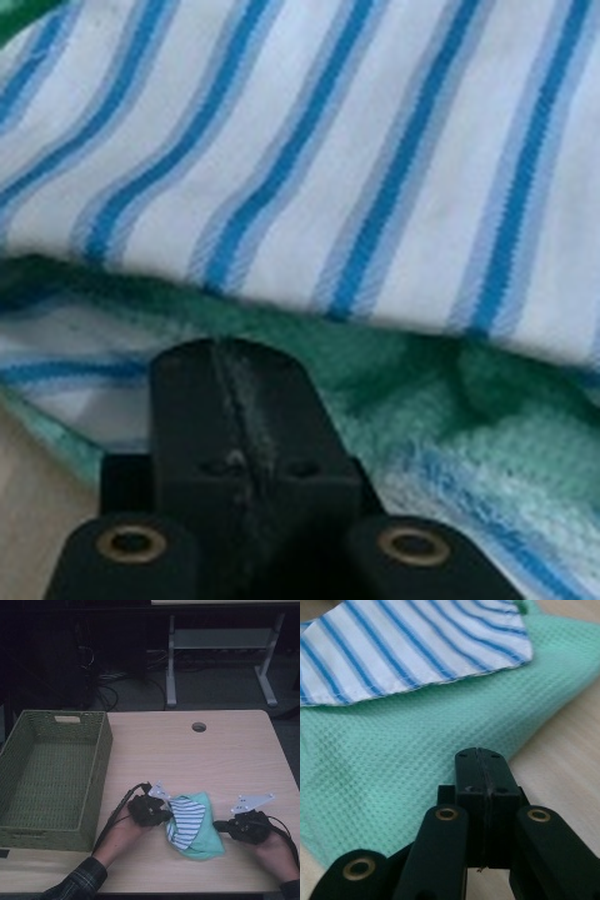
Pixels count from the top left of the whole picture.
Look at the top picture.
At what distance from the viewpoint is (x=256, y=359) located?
9.7 centimetres

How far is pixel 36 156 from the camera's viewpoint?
9.2 cm

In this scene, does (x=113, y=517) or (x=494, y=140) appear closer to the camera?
(x=113, y=517)

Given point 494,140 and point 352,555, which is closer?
point 352,555

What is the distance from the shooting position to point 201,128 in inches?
3.73

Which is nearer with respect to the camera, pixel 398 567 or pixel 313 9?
pixel 398 567

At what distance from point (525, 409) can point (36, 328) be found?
0.185 ft

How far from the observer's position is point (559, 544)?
0.10m

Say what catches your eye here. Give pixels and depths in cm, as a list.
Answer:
- cloth (486, 144): 11.1 cm

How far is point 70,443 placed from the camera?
0.10 m

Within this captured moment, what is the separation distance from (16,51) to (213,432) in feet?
0.17

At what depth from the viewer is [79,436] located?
0.318 ft

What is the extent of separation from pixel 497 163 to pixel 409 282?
0.03m

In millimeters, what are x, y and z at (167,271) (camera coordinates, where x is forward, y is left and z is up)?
(84, 14, 3)

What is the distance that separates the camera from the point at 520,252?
0.343ft

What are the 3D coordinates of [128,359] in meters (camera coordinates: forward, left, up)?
(0.097, 0.020, -0.007)

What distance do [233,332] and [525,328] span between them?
0.03 m

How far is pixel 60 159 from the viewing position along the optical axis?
0.300 feet
